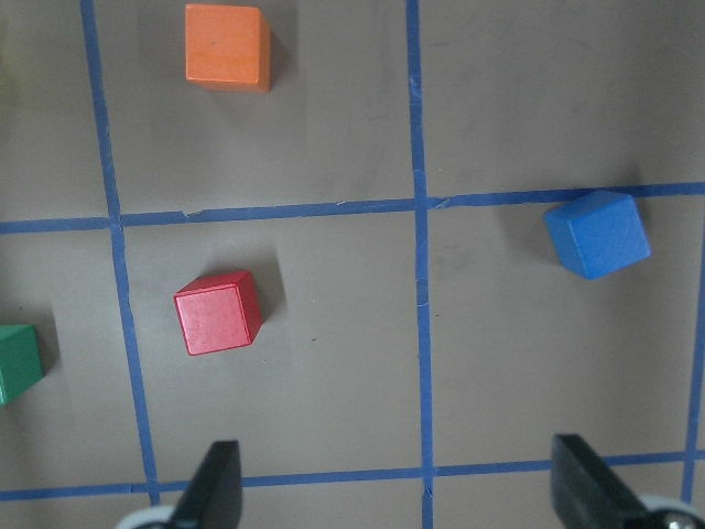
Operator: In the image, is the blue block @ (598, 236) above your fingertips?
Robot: Yes.
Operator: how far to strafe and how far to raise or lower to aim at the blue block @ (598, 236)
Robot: Before approaching the blue block @ (598, 236), the arm must first move 16.3 centimetres right and 5.9 centimetres up.
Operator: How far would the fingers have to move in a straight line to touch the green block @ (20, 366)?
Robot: The distance from the fingertips to the green block @ (20, 366) is 37.2 centimetres.
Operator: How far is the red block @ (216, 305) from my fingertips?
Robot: The red block @ (216, 305) sits 24.4 centimetres from the gripper's fingertips.
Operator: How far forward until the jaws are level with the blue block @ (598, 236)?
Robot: The fingertips would draw level with the blue block @ (598, 236) after a forward move of 21.3 centimetres.
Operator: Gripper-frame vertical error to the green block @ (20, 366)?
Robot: The gripper's vertical error to the green block @ (20, 366), expressed in its own frame, is 4.5 centimetres down.
